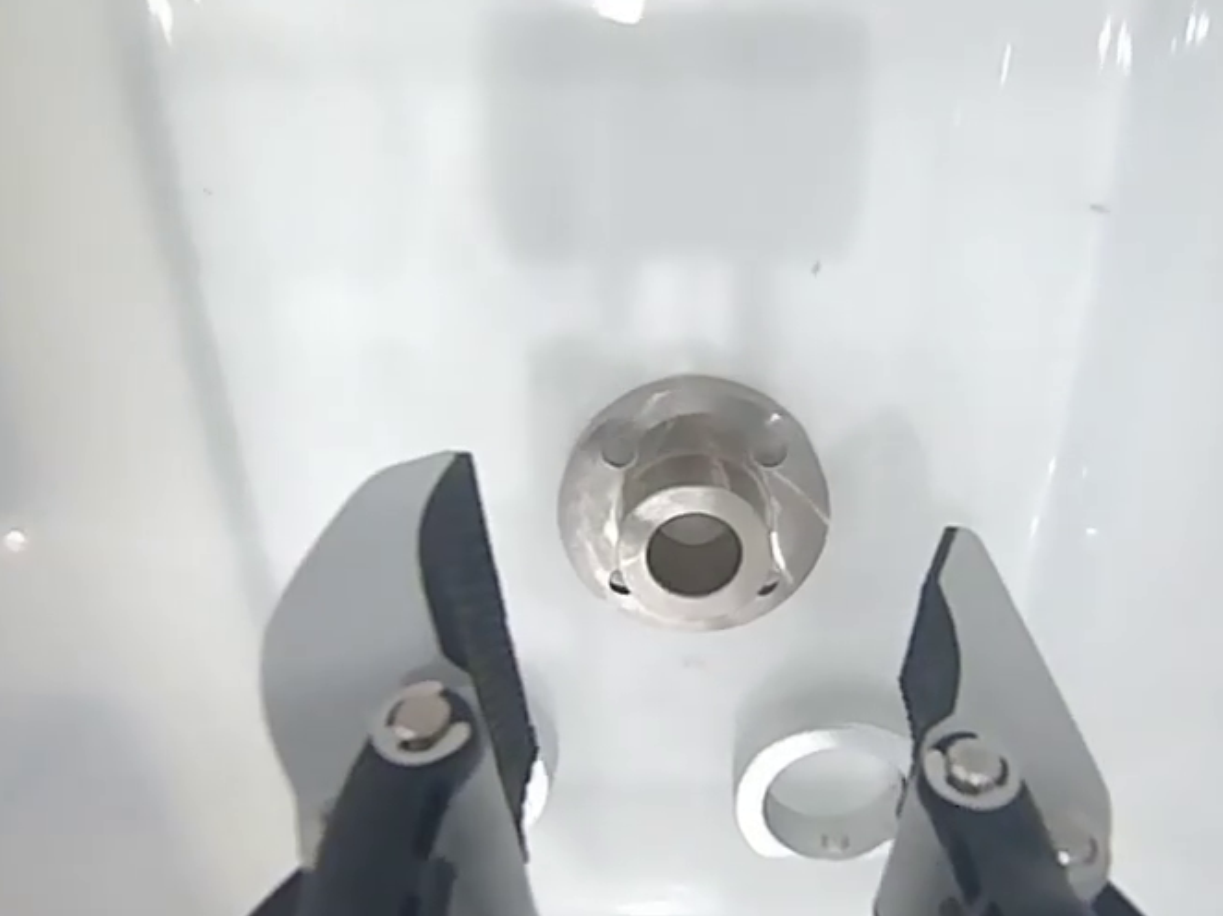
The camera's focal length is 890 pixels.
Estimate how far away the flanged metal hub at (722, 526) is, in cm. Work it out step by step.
Actual size ≈ 5.4 cm
Endpoints: (596, 416), (795, 590)
Size in the image = √((795 - 596)² + (590 - 416)²) = 264 px
Distance = focal length · actual size / size in the image = 890 · 5.4 / 264 = 18.2 cm
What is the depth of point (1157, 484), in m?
0.190
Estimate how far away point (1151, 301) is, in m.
0.172
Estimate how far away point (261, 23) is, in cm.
15.2
